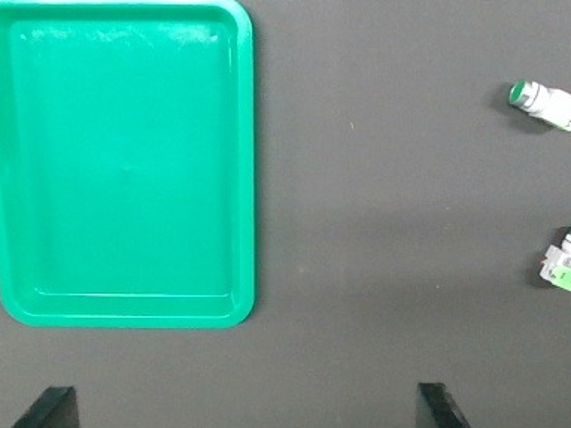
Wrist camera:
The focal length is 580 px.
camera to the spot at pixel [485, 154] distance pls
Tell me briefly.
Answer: That's 0.585 meters.
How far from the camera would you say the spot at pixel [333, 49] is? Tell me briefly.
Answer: Roughly 0.560 meters from the viewpoint.
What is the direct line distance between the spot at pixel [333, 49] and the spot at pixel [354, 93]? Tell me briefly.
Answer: Looks like 0.047 meters.
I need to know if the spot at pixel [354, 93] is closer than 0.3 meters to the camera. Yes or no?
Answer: no
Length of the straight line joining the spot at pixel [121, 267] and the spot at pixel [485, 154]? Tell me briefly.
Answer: About 0.397 meters.
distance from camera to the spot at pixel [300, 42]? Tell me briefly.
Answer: I'd say 0.559 meters.
